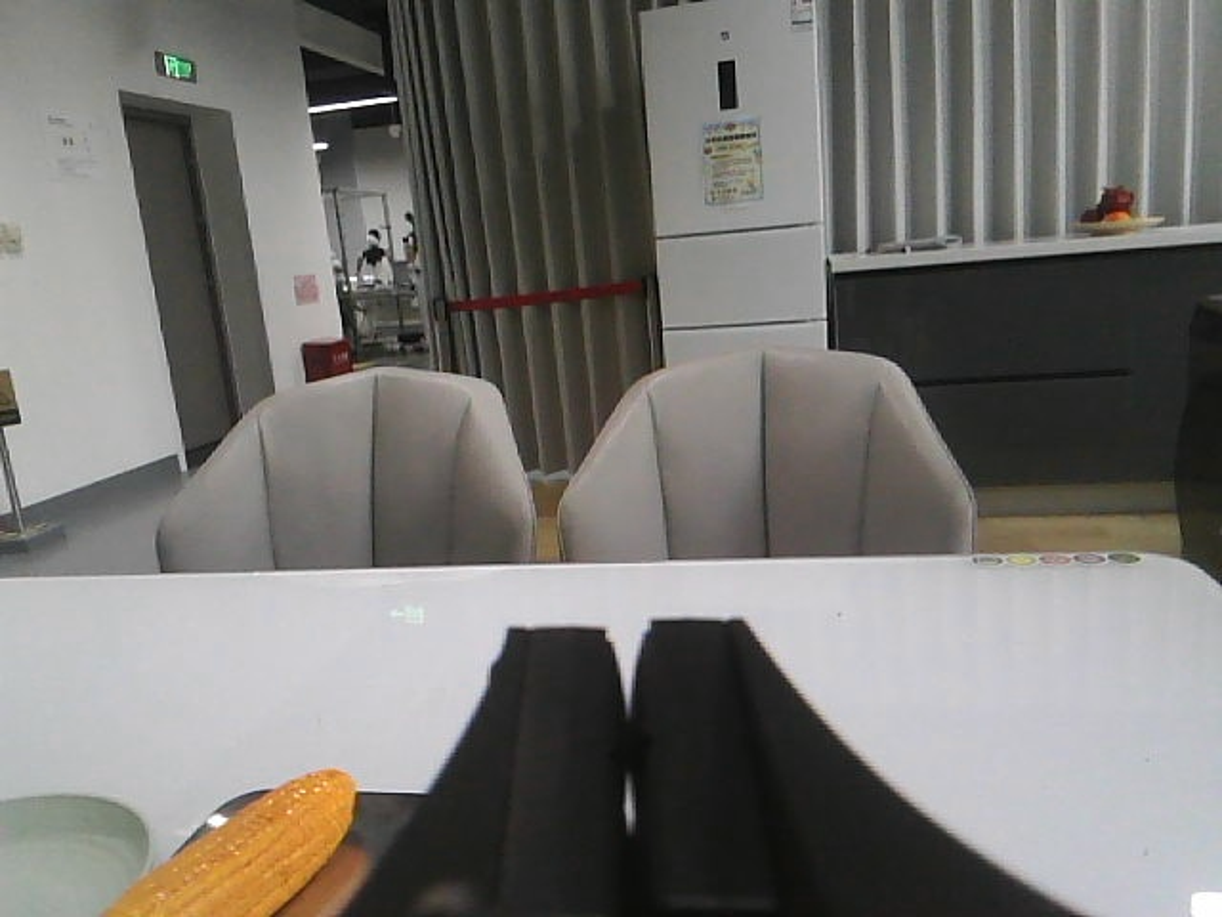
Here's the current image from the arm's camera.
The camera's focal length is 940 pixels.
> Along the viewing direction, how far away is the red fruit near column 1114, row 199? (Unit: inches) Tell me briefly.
Close to 120.6 inches.
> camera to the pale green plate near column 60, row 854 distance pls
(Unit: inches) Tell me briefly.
Roughly 20.3 inches from the viewpoint.
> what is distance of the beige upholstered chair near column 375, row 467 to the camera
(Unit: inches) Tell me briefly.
Estimated at 50.8 inches.
